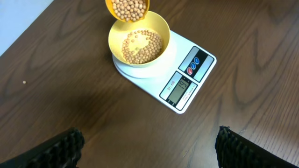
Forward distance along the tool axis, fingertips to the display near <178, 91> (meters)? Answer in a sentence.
The remaining forward travel before the fingers are even with the display near <178, 91> is 0.207m.
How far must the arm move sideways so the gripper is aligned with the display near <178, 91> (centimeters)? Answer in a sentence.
The lateral offset of the display near <178, 91> from the gripper fingertips is 5.8cm right.
